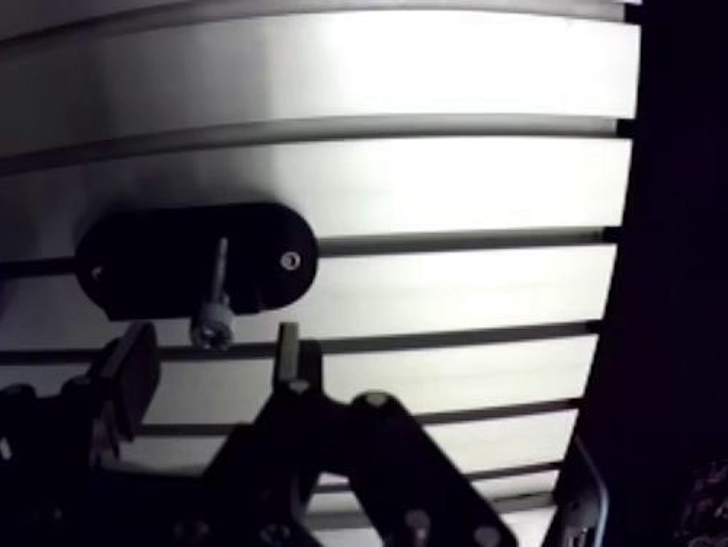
Compute the depth of the surface at <179, 67> in camera coordinates.
a) 0.37 m
b) 0.19 m
b
Between the surface at <3, 221> and the surface at <712, 367>, how far is it?
a) 1.96 m
b) 4.87 m
c) 3.09 m
d) 1.24 m
a
Identify whichever of the surface at <712, 367> and the surface at <711, 188> lies farther from the camera.
a) the surface at <712, 367>
b) the surface at <711, 188>
a
I need to know: is the surface at <3, 221> over 0.4 m from the camera?
a) Yes
b) No
b
I'd like the distance from the camera to the surface at <464, 195>.
a) 0.22 m
b) 0.03 m
c) 0.11 m
d) 0.06 m
a
